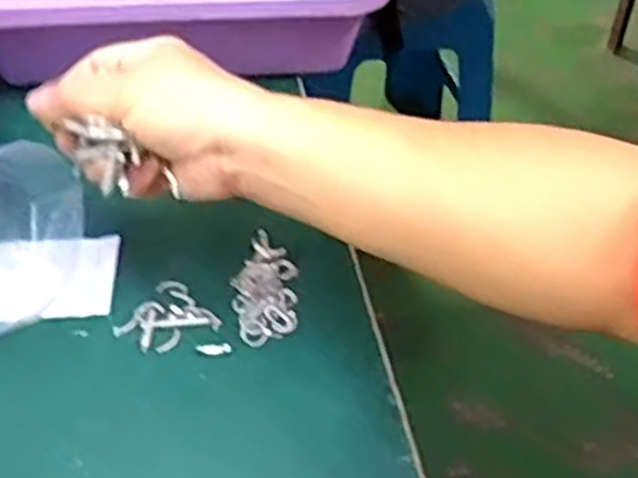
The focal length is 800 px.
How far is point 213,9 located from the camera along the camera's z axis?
0.496 meters

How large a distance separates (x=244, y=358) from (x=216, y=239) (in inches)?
3.27

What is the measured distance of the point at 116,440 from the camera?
1.323 feet

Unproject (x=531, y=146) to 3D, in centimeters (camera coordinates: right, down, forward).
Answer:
(9.5, -4.1, 34.9)

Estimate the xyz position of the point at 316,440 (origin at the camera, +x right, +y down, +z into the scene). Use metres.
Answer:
(0.000, 0.096, 0.403)

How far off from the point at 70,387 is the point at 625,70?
145.8 centimetres

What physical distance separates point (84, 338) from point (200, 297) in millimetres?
63

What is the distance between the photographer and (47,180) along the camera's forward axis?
1.438 ft

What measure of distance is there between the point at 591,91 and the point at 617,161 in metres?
1.335

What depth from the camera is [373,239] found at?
37.1 centimetres

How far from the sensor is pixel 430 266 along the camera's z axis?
1.203ft

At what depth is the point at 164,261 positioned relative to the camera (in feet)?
1.546

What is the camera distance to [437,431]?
45.68 inches

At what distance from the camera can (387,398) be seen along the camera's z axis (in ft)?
1.365

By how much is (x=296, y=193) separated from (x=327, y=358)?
0.344ft

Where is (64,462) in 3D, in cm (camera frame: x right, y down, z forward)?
(-11.7, 10.2, 39.7)

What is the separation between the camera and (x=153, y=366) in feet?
1.406

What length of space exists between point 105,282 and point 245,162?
0.447ft
